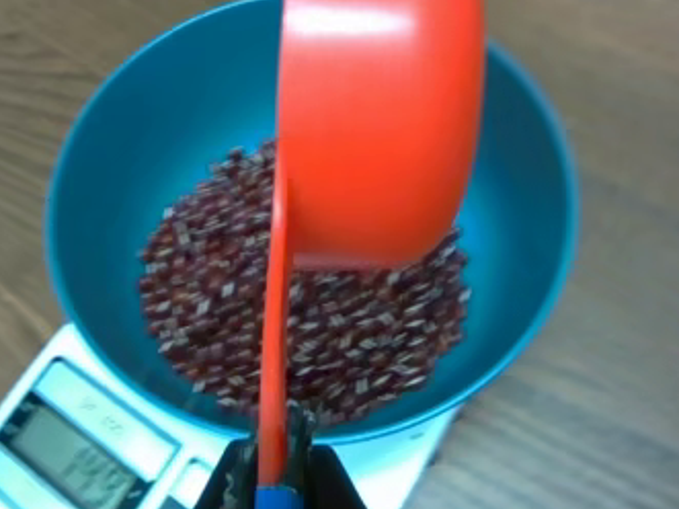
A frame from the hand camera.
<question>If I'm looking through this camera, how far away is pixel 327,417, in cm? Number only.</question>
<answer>22.5</answer>
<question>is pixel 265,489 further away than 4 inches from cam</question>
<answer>no</answer>
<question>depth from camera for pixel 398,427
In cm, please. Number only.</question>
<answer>17.4</answer>
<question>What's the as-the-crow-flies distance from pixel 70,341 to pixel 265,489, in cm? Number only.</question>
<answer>22.4</answer>
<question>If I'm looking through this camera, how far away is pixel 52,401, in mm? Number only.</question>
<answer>264</answer>
